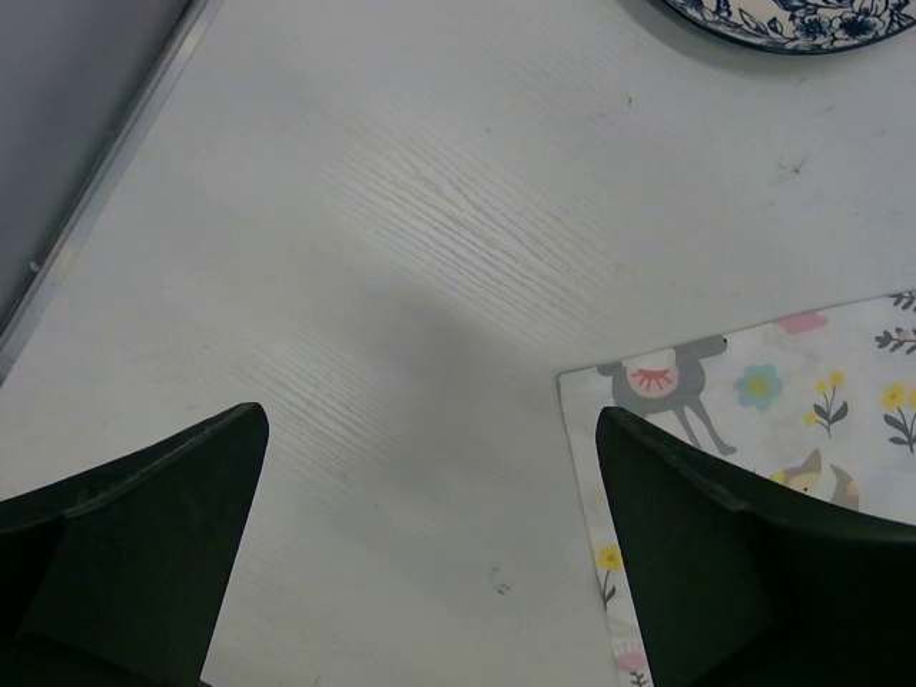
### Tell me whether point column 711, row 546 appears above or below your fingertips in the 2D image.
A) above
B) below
B

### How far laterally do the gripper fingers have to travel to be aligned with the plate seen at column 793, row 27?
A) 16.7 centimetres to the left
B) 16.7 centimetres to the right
B

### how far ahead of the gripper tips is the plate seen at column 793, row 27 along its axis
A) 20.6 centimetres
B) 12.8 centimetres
A

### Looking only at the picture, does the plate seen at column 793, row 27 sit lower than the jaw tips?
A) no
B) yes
A

